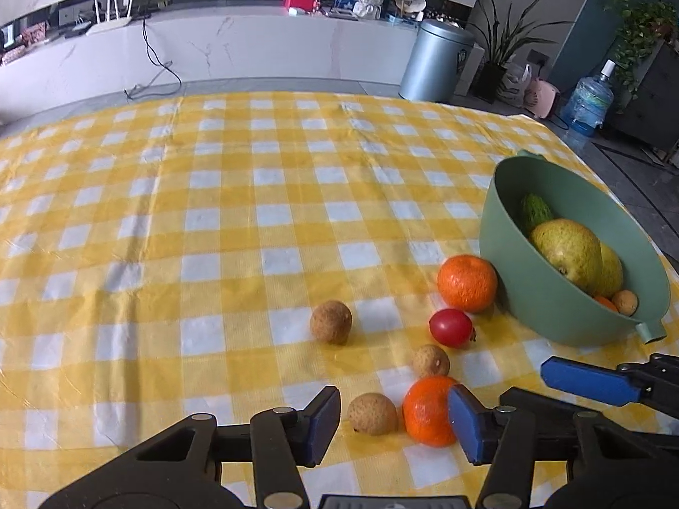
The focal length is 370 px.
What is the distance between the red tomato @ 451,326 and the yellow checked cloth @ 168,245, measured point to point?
8.8 inches
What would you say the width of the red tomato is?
1.1 inches
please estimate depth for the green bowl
9.8 inches
